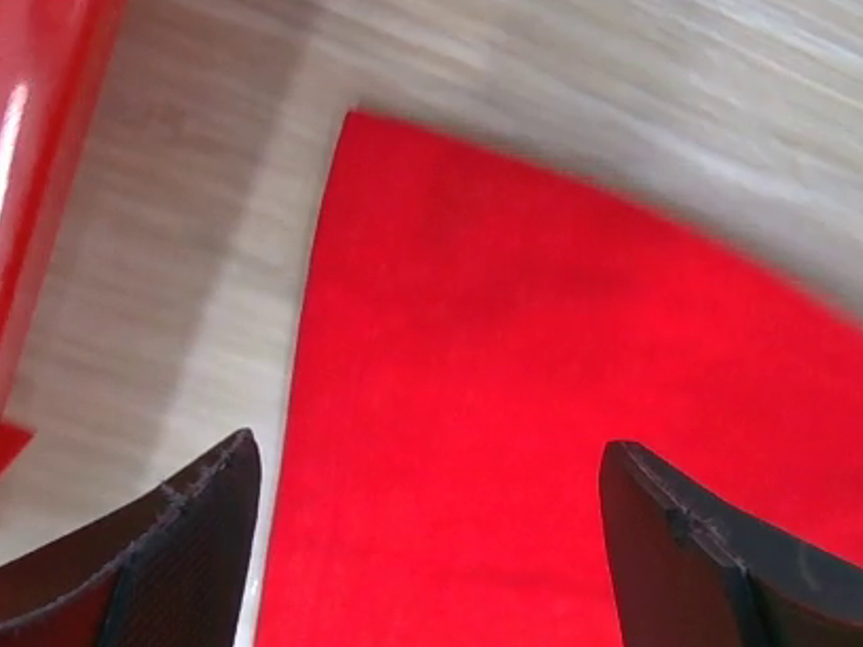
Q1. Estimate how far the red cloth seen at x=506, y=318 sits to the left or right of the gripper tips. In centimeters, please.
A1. 1.8 centimeters to the right, roughly.

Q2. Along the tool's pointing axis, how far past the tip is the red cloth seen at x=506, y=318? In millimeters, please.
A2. Still 65 millimeters.

